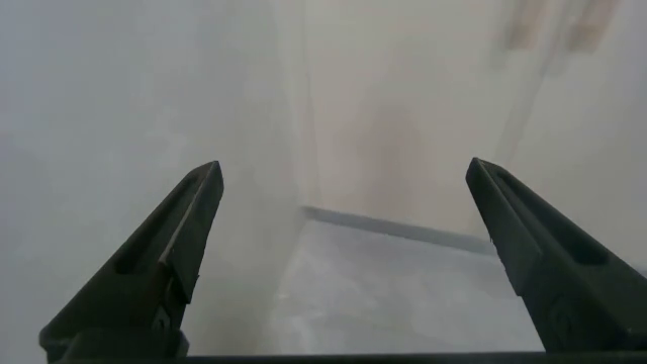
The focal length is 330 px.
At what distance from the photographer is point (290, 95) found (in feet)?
1.910

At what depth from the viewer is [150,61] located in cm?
31.7

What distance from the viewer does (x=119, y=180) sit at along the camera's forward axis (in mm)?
319

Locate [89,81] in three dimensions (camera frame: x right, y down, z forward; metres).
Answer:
(-0.195, -0.088, 0.273)

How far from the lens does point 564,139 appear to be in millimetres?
546

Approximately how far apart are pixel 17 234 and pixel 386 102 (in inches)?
20.88

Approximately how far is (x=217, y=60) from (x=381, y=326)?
639 millimetres

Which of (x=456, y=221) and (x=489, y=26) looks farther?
(x=456, y=221)

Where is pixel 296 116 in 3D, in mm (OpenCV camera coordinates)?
(-49, -135, 636)

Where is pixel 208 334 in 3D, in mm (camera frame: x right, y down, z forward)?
(-185, 240, 535)

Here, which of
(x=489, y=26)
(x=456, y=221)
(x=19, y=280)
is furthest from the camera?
(x=456, y=221)

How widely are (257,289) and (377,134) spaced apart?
39.7 cm

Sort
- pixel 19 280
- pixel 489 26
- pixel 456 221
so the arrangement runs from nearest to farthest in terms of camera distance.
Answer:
1. pixel 19 280
2. pixel 489 26
3. pixel 456 221

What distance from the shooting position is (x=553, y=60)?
47.8 centimetres

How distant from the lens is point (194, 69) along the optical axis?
36.5 cm

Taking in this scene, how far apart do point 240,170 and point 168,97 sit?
173 millimetres

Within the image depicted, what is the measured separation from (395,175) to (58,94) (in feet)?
1.880

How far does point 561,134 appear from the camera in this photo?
0.542 m

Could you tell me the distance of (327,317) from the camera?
76.9cm

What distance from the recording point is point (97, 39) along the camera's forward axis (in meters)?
0.271

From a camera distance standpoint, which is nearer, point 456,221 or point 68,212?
point 68,212

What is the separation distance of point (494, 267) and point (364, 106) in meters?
0.535

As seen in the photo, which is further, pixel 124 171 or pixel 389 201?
pixel 389 201
